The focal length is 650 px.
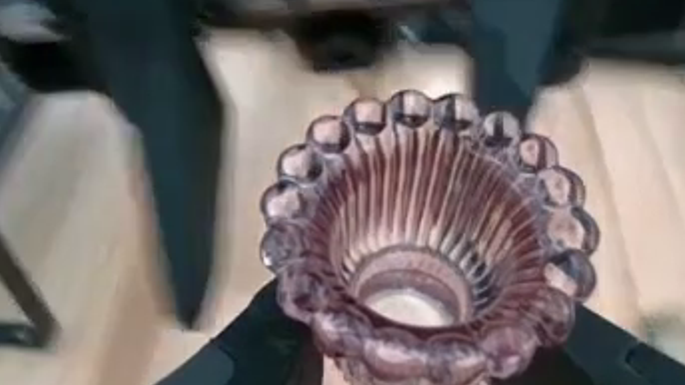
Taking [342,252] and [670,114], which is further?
[670,114]

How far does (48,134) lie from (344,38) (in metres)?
0.398

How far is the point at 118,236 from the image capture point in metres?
0.437

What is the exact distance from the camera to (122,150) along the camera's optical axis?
48.9 cm

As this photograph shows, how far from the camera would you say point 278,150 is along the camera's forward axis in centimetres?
49.2

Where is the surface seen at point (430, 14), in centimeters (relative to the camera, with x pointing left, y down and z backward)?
(-2.2, -4.4, -16.1)

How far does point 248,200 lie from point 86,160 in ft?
0.420

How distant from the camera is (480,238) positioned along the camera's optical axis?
78mm

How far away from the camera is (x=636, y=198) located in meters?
0.475

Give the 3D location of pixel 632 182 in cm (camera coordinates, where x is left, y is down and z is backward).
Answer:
(-21.9, -0.8, -48.5)

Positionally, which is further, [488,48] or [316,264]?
[488,48]

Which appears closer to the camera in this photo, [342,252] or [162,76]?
[342,252]

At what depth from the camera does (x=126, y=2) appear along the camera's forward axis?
0.419ft

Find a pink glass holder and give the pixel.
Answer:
(426, 250)

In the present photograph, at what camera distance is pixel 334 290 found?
0.069m

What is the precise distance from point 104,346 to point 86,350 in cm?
1.0

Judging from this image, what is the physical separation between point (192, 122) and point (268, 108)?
1.326 feet

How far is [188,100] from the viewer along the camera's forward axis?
0.413 feet
